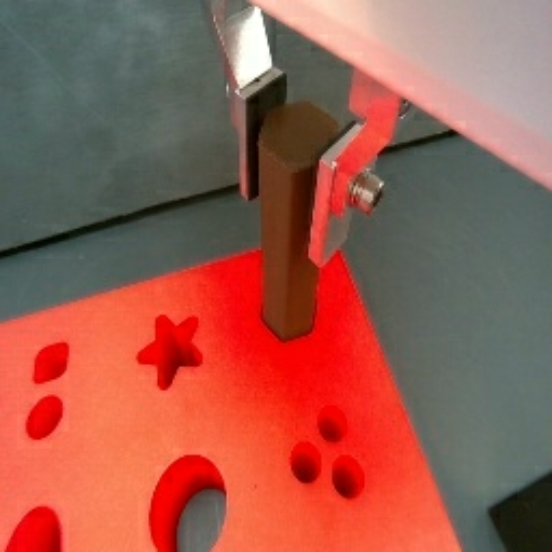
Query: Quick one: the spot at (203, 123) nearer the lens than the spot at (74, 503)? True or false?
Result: false
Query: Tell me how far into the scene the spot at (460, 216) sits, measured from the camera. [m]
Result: 0.305m
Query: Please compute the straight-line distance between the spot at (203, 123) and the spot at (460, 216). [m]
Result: 0.243m
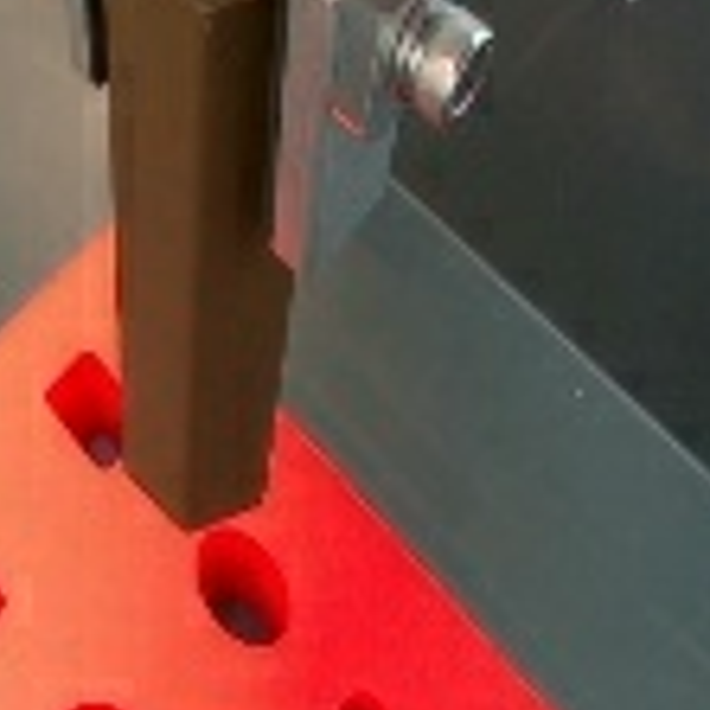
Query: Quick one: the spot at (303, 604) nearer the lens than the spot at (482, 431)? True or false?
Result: true
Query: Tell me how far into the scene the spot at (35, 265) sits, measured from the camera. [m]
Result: 0.439m
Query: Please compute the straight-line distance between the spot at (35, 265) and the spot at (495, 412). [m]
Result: 0.209m
